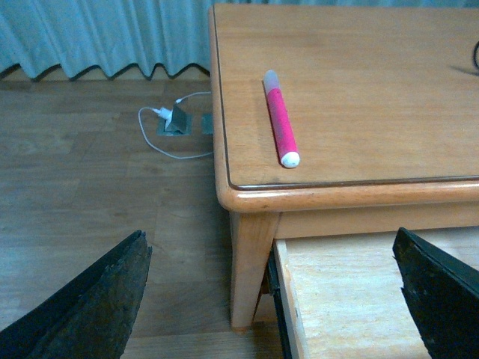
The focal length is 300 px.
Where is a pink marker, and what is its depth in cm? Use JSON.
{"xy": [281, 119], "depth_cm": 26.6}
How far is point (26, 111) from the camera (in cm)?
110.8
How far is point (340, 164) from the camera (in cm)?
25.1
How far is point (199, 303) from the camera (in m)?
0.675
